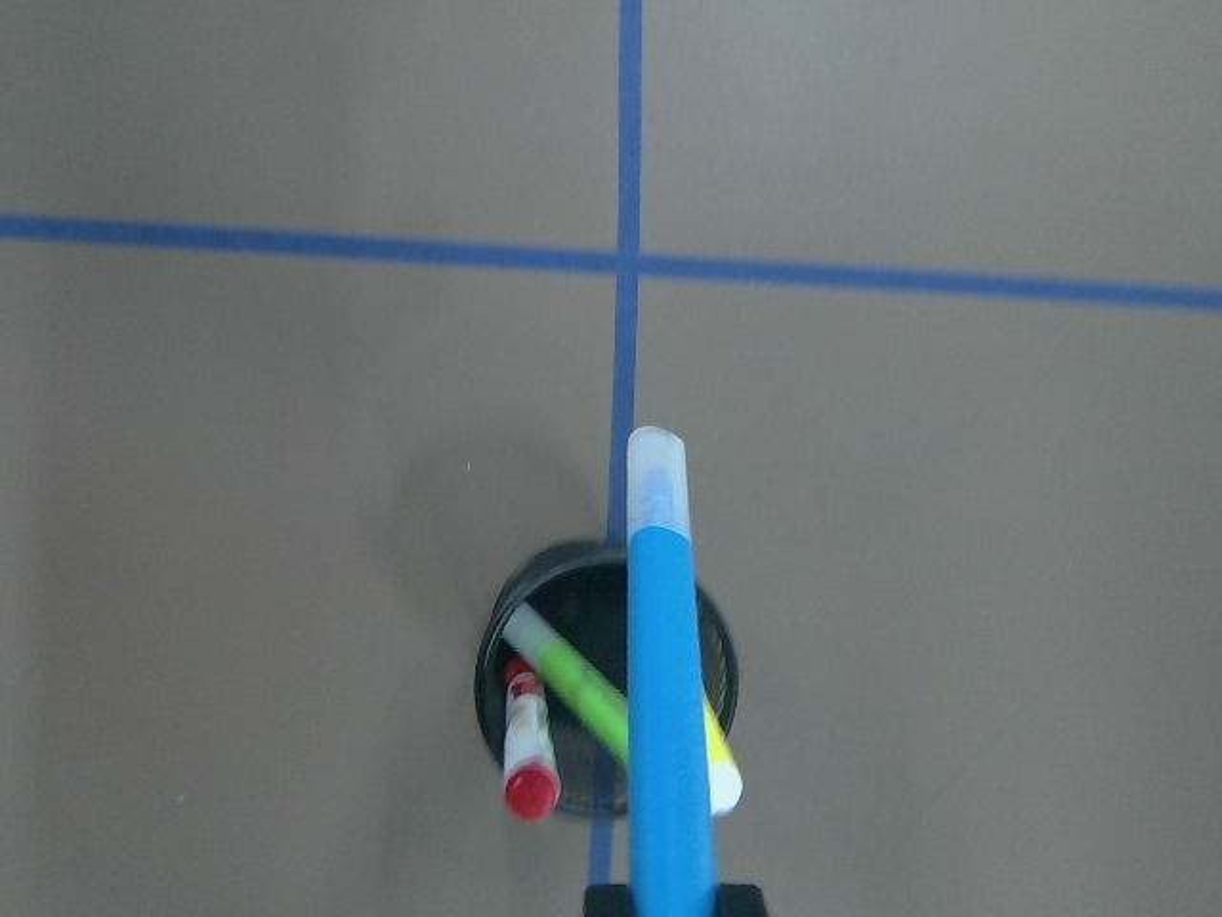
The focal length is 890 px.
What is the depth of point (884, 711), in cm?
40.9
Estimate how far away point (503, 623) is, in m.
0.340
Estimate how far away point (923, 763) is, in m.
0.410
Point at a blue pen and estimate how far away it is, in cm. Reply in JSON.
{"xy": [673, 851], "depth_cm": 14.3}
